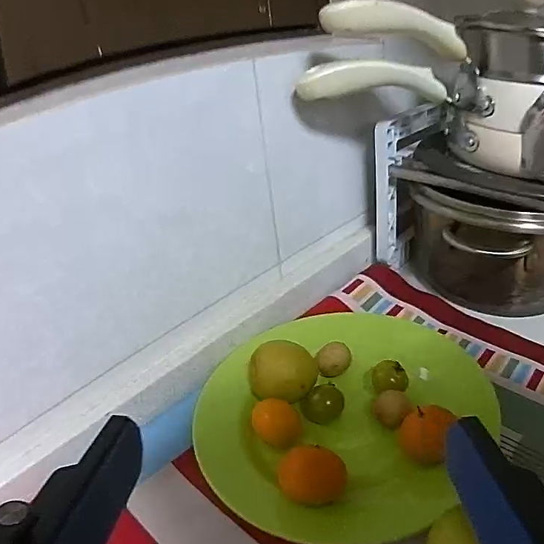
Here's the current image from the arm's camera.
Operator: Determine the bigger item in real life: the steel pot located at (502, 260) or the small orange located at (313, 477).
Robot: the steel pot
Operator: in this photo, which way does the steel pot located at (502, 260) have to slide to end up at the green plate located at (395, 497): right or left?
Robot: left
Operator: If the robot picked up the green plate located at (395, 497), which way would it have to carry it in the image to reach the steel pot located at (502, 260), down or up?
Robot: up
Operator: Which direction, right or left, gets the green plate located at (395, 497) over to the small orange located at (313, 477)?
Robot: left
